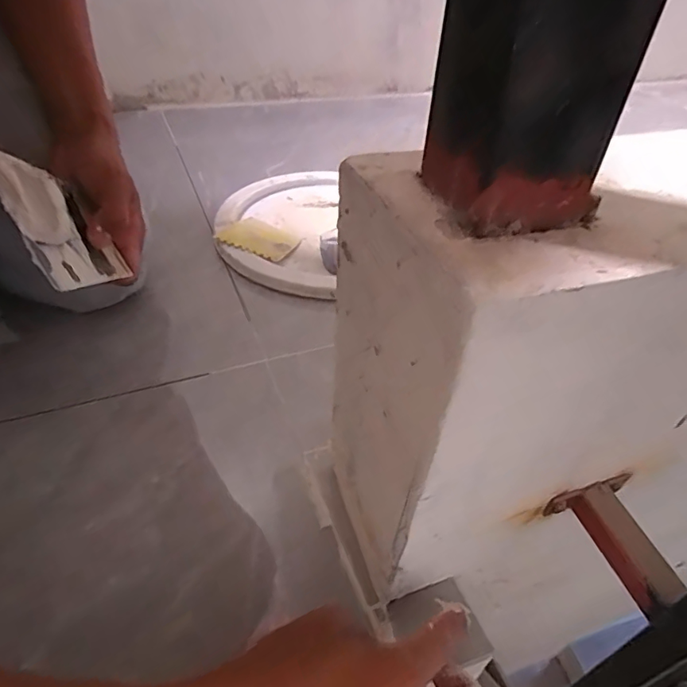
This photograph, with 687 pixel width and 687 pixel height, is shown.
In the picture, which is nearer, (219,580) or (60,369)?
(219,580)

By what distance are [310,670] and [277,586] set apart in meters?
0.093

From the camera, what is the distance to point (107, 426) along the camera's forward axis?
15.34 inches

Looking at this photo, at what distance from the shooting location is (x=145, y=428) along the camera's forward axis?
1.291ft

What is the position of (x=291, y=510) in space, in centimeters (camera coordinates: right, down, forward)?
(-3.7, 12.0, 35.4)

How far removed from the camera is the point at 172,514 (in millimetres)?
343

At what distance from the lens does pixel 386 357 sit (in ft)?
0.759

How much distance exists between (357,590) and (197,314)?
0.314 m

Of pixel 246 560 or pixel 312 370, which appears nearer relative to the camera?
pixel 246 560

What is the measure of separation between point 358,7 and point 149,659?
1.108 m

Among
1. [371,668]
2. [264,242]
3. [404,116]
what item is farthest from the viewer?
[404,116]

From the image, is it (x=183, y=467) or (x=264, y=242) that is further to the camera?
(x=264, y=242)

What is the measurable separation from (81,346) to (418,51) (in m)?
0.983

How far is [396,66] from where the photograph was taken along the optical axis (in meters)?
1.082

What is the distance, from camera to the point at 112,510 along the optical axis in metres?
0.340

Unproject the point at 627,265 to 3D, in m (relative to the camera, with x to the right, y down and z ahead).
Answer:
(0.100, -0.028, 0.173)

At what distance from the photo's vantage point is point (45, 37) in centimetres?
37.7

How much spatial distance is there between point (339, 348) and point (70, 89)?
0.304 m

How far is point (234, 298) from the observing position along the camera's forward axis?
53.4 cm

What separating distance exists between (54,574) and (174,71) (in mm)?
922

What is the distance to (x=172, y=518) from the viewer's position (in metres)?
0.341

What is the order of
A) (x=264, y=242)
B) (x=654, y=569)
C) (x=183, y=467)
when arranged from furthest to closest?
(x=264, y=242)
(x=183, y=467)
(x=654, y=569)

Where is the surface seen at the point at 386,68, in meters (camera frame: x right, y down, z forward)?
(0.093, -0.600, 1.074)
